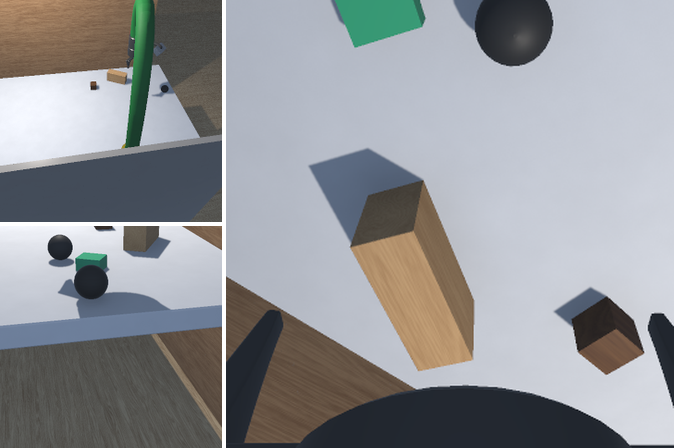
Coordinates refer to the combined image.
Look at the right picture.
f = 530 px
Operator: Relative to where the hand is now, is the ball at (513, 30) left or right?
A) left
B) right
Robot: B)
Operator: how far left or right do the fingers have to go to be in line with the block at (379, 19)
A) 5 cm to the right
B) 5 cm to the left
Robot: B)
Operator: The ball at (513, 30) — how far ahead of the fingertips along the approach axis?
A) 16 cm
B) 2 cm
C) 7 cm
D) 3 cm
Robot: A)
